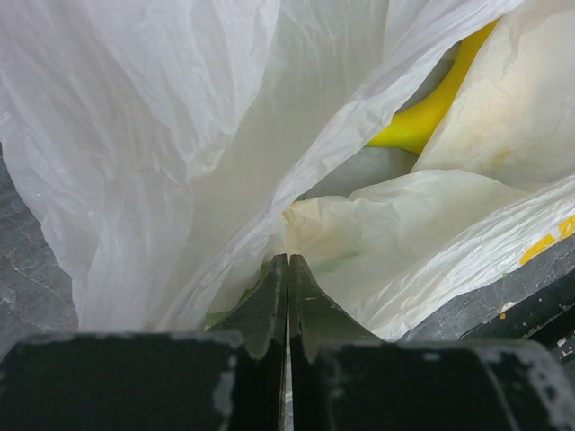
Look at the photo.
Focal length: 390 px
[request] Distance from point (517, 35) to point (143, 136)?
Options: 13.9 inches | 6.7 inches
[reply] 6.7 inches
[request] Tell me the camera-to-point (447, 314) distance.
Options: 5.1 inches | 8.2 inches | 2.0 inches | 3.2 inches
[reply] 8.2 inches
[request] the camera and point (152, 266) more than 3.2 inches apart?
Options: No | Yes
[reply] Yes
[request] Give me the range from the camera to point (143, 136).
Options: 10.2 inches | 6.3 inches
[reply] 6.3 inches
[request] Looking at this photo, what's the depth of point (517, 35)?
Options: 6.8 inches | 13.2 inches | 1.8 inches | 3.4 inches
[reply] 6.8 inches
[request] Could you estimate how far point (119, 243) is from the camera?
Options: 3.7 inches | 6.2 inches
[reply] 6.2 inches
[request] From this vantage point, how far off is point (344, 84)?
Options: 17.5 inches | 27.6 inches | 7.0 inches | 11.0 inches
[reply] 7.0 inches
